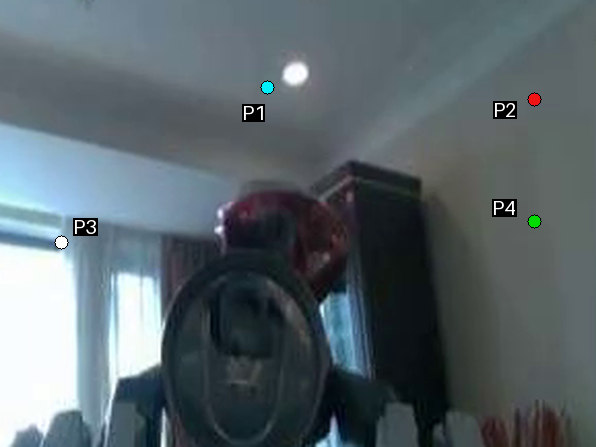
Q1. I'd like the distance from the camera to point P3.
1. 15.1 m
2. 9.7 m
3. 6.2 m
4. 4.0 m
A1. 4. 4.0 m

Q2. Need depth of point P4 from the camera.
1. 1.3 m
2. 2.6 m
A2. 2. 2.6 m

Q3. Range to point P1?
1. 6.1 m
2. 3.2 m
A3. 2. 3.2 m

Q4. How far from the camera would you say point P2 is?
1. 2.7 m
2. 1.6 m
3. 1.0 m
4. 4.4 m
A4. 1. 2.7 m

